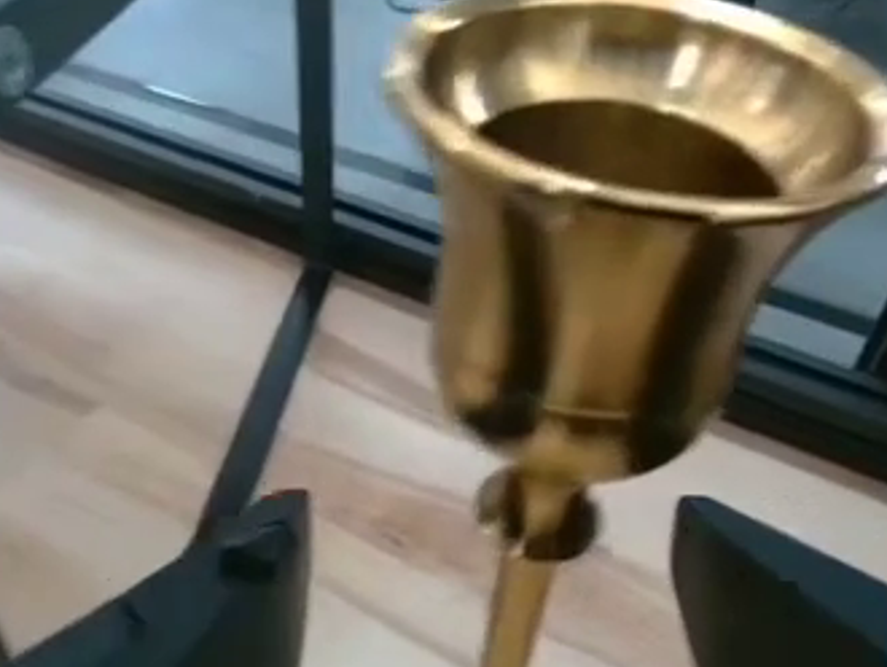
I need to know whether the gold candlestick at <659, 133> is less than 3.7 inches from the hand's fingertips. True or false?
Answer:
True
